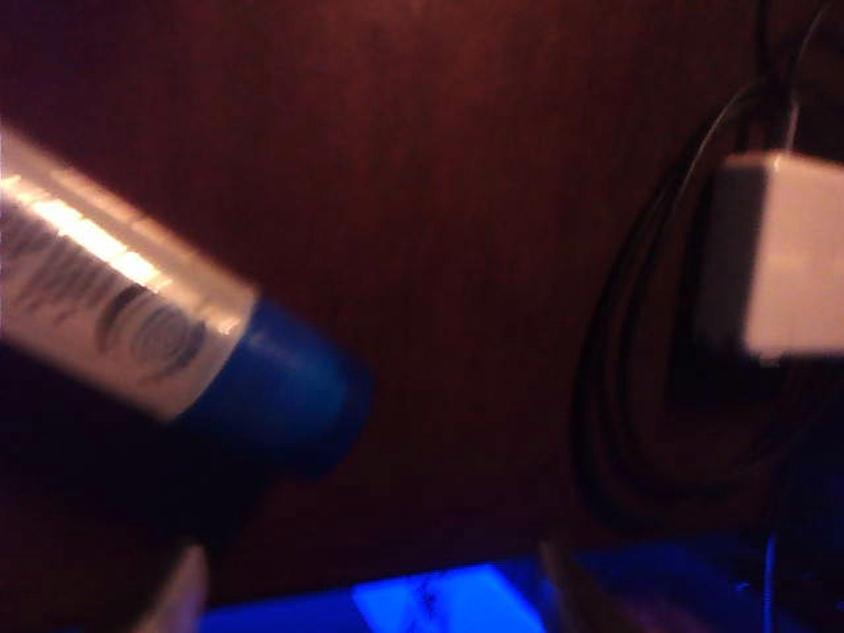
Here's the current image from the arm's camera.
Q: fingertip offset to the label in gripper frame? Use centimetres. Count right and down and forward as positive.
[-5.8, -2.0, 4.5]
